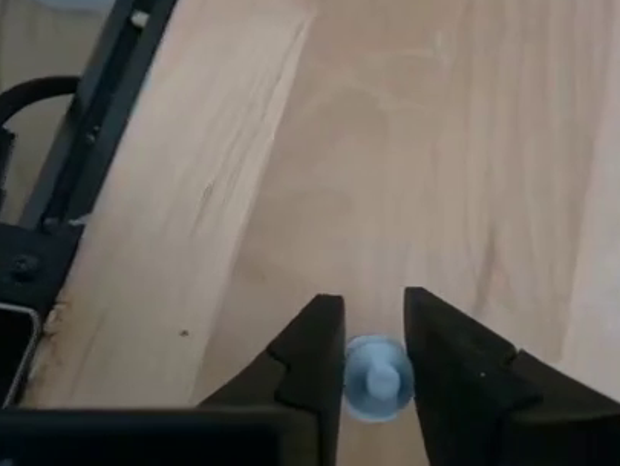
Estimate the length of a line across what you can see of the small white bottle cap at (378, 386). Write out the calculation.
Actual span ≈ 1.6 cm
Edges: (378, 336), (378, 420)
Span in the image = 420 - 336 = 84 px
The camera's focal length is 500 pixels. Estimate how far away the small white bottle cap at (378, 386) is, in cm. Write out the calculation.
Depth = focal length * actual span / span in the image = 500 * 1.6 / 84 = 9.5 cm
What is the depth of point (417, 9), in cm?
15.8
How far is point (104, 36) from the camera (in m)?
0.156
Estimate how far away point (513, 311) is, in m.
0.136
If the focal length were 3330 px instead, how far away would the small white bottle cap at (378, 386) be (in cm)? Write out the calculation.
Depth = focal length * actual span / span in the image = 3330 * 1.6 / 84 = 63.4 cm
